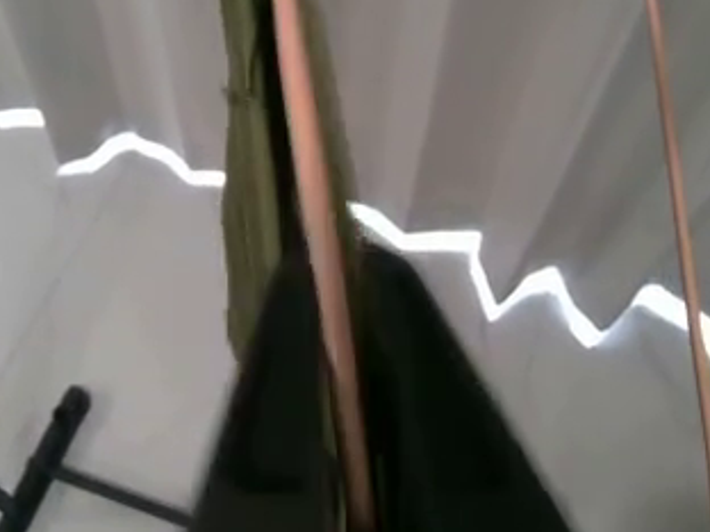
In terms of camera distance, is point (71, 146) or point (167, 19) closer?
point (167, 19)

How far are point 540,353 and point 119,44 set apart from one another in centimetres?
84.2

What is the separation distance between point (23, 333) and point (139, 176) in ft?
1.183

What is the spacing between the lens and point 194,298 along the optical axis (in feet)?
4.020

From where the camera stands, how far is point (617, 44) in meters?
0.855

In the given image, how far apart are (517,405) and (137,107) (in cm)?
81.8

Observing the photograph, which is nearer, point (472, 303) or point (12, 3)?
point (12, 3)

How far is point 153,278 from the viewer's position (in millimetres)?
1240

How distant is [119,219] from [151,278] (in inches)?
5.49

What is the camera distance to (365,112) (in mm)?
1099

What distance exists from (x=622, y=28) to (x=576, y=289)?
0.502 meters

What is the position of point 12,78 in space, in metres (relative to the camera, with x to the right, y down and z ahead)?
(-0.626, -0.344, 1.287)

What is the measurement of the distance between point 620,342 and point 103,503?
0.853m

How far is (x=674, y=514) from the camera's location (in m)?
1.116

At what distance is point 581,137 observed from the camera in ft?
3.207

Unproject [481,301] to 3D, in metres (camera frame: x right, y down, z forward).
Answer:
(0.208, 0.059, 1.265)

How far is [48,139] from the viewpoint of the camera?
1282 mm

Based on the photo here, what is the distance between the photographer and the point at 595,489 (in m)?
1.126

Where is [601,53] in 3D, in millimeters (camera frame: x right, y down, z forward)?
(277, -242, 871)

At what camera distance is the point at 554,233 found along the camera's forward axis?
114.2 centimetres

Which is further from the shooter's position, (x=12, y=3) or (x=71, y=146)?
(x=71, y=146)
